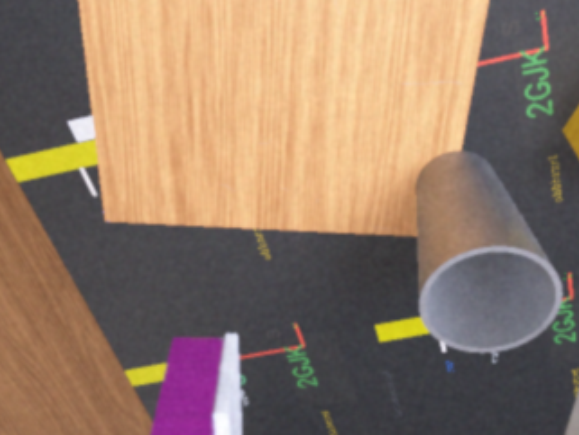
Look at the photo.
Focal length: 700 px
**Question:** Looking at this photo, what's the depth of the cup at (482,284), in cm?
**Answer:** 38.4 centimetres

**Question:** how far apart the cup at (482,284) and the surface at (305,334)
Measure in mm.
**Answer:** 151 millimetres

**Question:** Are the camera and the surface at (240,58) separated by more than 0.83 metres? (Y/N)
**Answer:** N

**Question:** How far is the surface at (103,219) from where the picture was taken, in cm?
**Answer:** 44.2 centimetres

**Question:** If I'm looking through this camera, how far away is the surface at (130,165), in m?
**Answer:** 0.417 metres

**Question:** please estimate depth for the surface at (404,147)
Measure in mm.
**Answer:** 402 millimetres

